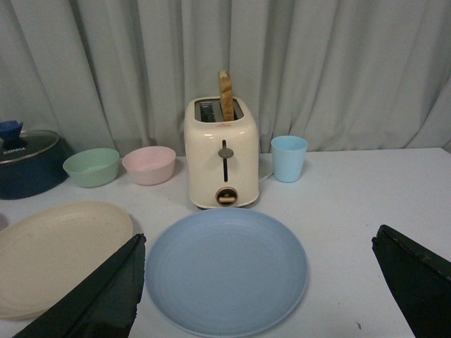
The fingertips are 26 cm off the tabletop.
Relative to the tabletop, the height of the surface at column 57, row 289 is 0 cm.
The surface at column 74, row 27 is 31 cm above the tabletop.
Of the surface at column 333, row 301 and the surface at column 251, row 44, the surface at column 251, row 44 is higher.
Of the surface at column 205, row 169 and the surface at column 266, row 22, the surface at column 266, row 22 is higher.
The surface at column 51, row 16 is 33 cm above the tabletop.
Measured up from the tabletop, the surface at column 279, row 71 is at 22 cm.
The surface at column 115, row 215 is 2 cm above the tabletop.
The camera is 33 cm above the tabletop.
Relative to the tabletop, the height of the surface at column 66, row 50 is 27 cm.
